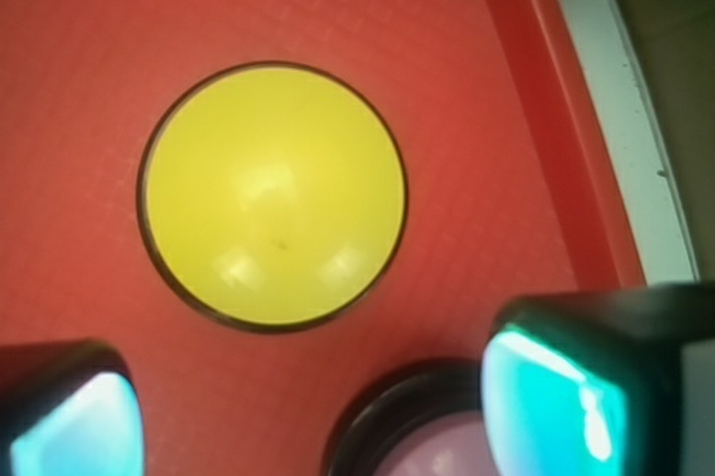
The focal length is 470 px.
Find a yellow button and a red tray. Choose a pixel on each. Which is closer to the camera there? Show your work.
Yellow button: pixel (273, 194), depth ≈ 12.5 cm
Red tray: pixel (53, 21), depth ≈ 15.1 cm
Comparison: 12.5 < 15.1
Closer to the camera: yellow button
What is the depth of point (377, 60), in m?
0.16
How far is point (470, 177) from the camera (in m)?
0.17
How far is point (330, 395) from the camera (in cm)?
15.9
